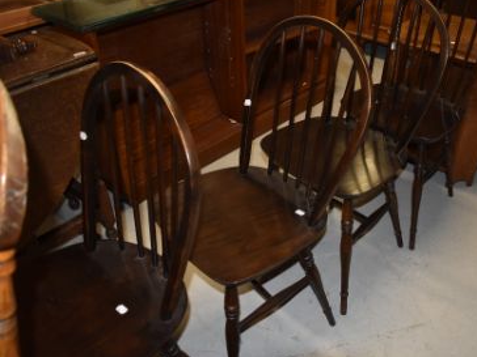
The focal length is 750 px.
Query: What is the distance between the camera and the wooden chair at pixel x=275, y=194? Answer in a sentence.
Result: The wooden chair at pixel x=275, y=194 has a depth from the camera of 1.93 m.
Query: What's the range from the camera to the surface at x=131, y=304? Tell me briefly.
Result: The depth at the surface at x=131, y=304 is 1.64 m.
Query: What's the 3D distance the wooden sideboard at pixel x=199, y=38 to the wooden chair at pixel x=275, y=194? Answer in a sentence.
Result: The distance from the wooden sideboard at pixel x=199, y=38 to the wooden chair at pixel x=275, y=194 is 0.99 m.
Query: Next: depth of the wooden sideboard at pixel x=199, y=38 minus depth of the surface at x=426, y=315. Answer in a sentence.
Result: The wooden sideboard at pixel x=199, y=38 is more remote from the camera than the surface at x=426, y=315 by 0.56 m.
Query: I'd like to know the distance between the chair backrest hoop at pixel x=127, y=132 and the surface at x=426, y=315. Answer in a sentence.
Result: The real-world distance between the chair backrest hoop at pixel x=127, y=132 and the surface at x=426, y=315 is approximately 1.01 m.
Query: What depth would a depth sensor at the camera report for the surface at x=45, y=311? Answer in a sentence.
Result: Relative to the camera, the surface at x=45, y=311 sits at a depth of 1.61 m.
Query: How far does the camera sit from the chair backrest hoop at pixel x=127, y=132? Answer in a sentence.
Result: The z-distance from the camera to the chair backrest hoop at pixel x=127, y=132 is 1.67 m.
